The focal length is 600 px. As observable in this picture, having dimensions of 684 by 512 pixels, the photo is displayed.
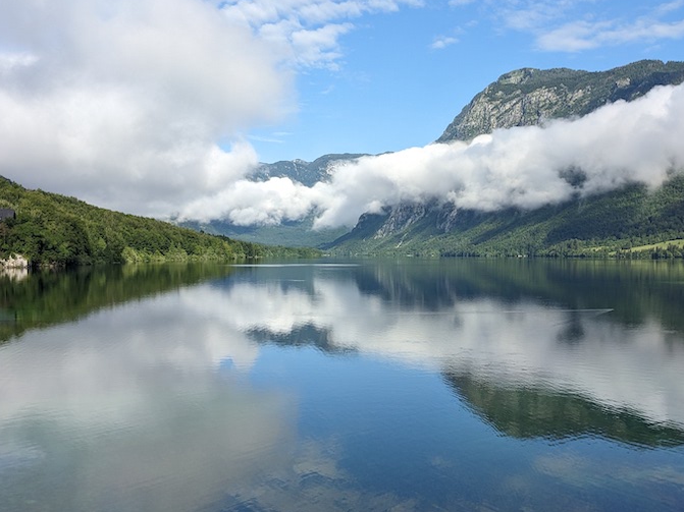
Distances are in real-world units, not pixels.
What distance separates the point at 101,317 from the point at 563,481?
6328 cm

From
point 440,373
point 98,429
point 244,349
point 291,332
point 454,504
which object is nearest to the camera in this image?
point 454,504

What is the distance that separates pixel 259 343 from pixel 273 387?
57.5ft

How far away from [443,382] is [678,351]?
22850mm

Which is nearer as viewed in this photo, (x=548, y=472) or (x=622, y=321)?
(x=548, y=472)

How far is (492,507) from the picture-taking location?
20.9m

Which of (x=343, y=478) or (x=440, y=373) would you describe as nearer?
(x=343, y=478)

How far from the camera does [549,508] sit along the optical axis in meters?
20.7

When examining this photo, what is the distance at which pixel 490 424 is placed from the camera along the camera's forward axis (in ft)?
101

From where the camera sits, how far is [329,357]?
49741 millimetres

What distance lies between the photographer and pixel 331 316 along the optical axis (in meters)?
77.8

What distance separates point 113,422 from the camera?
31.7m

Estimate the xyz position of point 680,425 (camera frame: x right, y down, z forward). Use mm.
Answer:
(17643, 8908, 29998)

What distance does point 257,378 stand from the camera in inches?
1666

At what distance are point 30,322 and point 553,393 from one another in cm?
5758

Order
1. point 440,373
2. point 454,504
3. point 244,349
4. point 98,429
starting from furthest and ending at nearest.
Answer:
point 244,349 → point 440,373 → point 98,429 → point 454,504

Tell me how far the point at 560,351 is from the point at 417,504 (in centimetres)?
3259

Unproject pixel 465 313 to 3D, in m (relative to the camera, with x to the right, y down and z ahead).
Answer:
(16.32, 7.66, 77.85)

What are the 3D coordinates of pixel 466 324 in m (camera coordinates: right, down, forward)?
(14.27, 7.92, 67.48)

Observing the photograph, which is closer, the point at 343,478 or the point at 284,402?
the point at 343,478

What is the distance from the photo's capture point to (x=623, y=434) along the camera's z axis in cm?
2872

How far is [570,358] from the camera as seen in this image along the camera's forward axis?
1838 inches

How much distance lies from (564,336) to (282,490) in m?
42.3
